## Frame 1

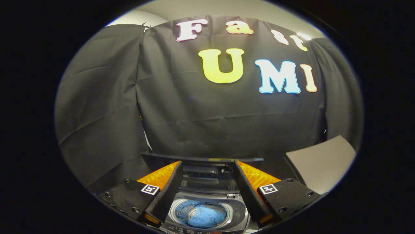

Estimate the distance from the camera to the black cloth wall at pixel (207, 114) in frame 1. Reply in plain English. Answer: Seen from the camera, the black cloth wall at pixel (207, 114) in frame 1 lies at a depth of 72.7 centimeters.
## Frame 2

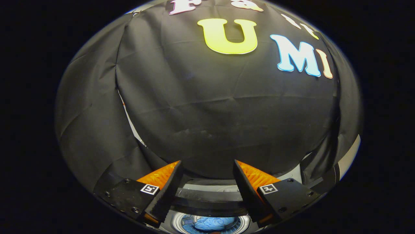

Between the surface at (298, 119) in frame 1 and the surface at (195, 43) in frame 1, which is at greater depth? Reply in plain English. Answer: Looking at the surface at (298, 119) in frame 1 and the surface at (195, 43) in frame 1, the one further back is the surface at (298, 119) in frame 1.
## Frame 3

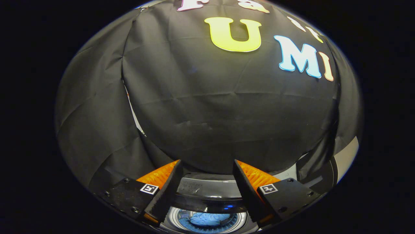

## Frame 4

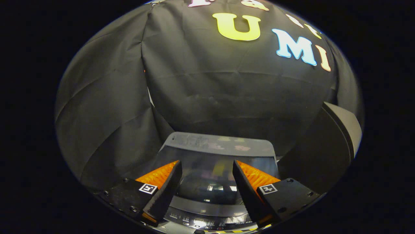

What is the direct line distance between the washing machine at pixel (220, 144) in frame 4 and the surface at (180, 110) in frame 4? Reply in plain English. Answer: The surface at (180, 110) in frame 4 lies at a distance from the washing machine at pixel (220, 144) in frame 4 of about 46.4 centimeters.
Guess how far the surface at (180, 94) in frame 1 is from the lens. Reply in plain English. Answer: The depth of the surface at (180, 94) in frame 1 is 68.2 centimeters.
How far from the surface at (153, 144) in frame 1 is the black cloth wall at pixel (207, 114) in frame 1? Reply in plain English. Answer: A string stretched from the black cloth wall at pixel (207, 114) in frame 1 to the surface at (153, 144) in frame 1 would measure 48.0 centimeters.
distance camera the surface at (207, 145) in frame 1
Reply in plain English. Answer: The surface at (207, 145) in frame 1 lies at roughly 76.6 centimeters from the camera.
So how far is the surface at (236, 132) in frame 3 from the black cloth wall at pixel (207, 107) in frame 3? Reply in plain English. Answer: The segment joining the surface at (236, 132) in frame 3 and the black cloth wall at pixel (207, 107) in frame 3 has a length of 24.8 centimeters.
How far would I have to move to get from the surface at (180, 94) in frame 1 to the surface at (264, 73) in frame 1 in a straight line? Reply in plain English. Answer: The surface at (180, 94) in frame 1 and the surface at (264, 73) in frame 1 are 62.7 centimeters apart.
